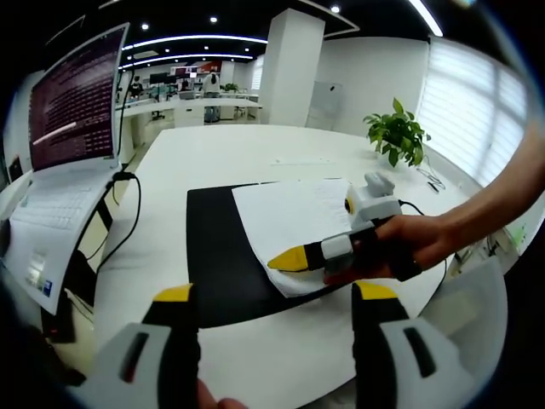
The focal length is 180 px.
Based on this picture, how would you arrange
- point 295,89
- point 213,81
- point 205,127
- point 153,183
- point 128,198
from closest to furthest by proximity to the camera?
point 128,198
point 153,183
point 205,127
point 295,89
point 213,81

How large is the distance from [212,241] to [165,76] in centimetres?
587.0

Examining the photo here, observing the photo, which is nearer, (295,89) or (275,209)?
(275,209)

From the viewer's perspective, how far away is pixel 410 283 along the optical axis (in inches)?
10.22

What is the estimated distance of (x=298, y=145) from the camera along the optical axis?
81.3 cm

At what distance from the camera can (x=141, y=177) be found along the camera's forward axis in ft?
1.39

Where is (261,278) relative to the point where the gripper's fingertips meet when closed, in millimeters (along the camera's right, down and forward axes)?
(-24, 52, 140)

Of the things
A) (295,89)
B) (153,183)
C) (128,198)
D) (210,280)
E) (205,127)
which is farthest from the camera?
(295,89)

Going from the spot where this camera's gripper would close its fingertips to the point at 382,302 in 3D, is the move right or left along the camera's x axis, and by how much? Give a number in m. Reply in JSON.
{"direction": "right", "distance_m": 0.056}

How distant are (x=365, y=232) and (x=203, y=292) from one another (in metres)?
0.23

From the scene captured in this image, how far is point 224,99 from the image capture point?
2.66 metres

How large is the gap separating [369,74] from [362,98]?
476 millimetres

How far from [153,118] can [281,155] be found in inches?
230.43

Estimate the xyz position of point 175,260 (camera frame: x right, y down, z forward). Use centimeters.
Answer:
(-16.1, 9.0, 25.1)

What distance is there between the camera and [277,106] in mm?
2596

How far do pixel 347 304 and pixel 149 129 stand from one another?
4952mm

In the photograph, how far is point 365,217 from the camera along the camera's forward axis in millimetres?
209

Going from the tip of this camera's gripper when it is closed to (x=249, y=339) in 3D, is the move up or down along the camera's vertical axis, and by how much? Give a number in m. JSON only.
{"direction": "down", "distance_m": 0.110}

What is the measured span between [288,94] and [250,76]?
512.2 centimetres

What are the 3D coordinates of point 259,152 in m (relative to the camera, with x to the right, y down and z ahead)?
(-0.057, -0.194, 0.654)

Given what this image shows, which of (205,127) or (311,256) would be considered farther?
(205,127)

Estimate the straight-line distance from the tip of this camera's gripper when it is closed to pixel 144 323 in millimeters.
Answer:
90

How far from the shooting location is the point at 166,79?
3.59 metres

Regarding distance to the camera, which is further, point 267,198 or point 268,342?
point 267,198

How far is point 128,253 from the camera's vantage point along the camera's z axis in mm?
233

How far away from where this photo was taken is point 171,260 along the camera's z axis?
24.9cm

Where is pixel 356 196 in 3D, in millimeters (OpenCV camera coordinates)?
(109, -11, 222)
